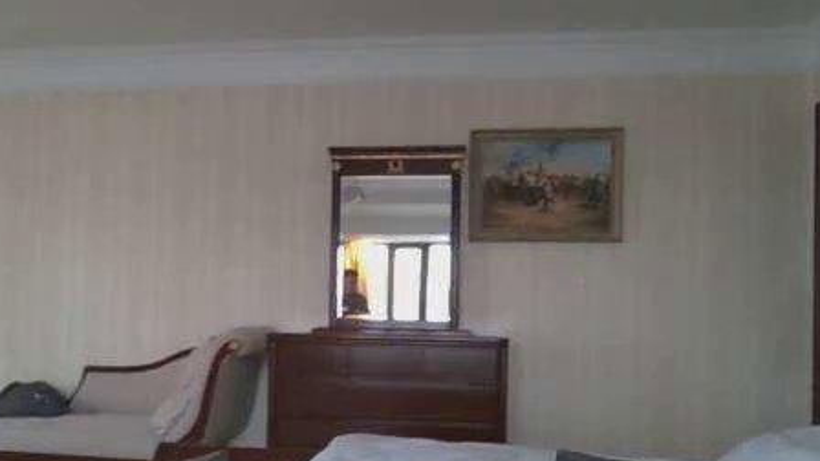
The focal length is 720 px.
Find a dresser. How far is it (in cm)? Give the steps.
Location: (421, 383)
Edge pixels: (269, 389), (506, 389)
Span in pixels = 506 - 269 = 237 px
True span ≈ 113.8 cm
Depth = focal length × true span / span in pixels = 720 × 113.8 / 237 = 345.7 cm
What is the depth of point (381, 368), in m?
3.476
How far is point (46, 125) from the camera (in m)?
4.210
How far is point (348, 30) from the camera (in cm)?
382.7
